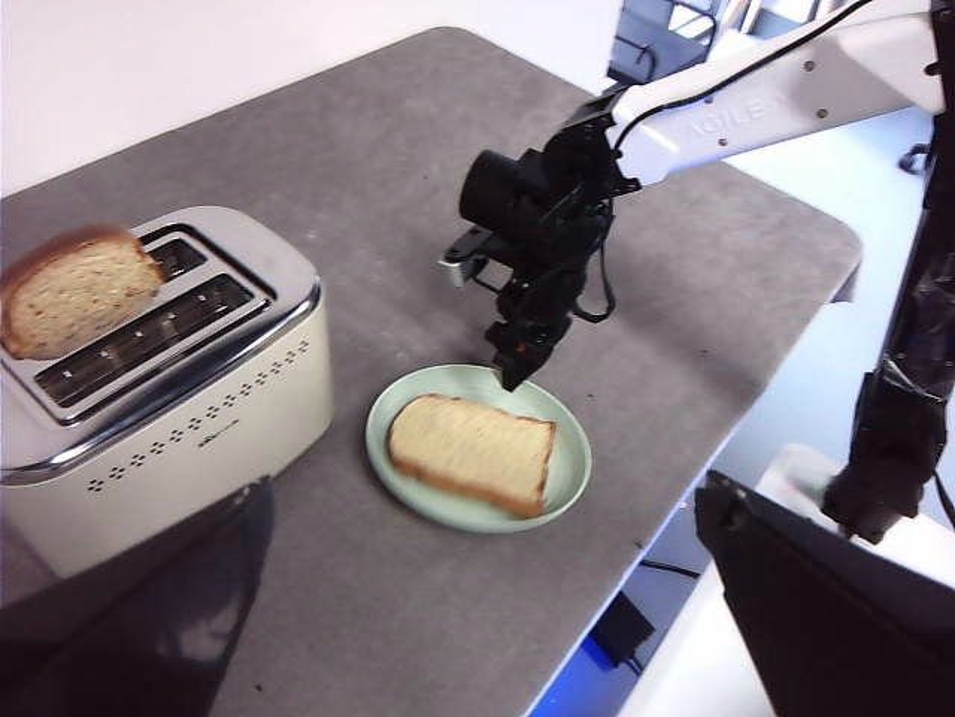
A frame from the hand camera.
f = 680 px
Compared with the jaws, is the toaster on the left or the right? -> Left.
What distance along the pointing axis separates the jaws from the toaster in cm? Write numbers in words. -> Twenty-nine centimetres.
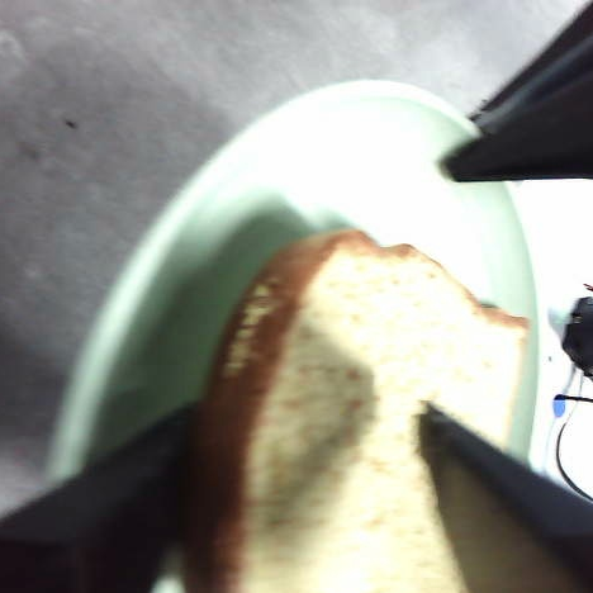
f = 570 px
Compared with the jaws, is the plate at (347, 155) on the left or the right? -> Right.
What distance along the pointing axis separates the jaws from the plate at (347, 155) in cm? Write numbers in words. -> Five centimetres.
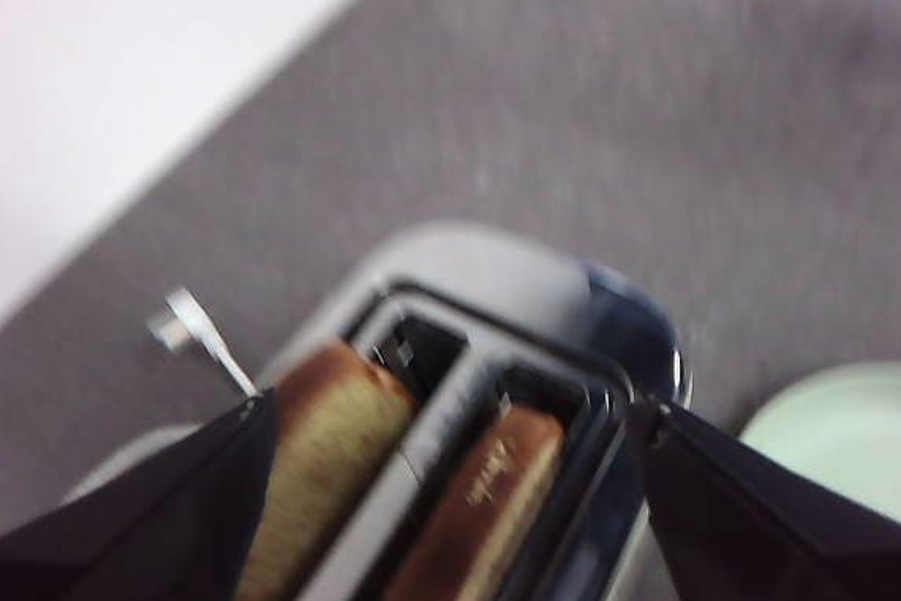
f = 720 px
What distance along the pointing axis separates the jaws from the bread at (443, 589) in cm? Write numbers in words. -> Six centimetres.
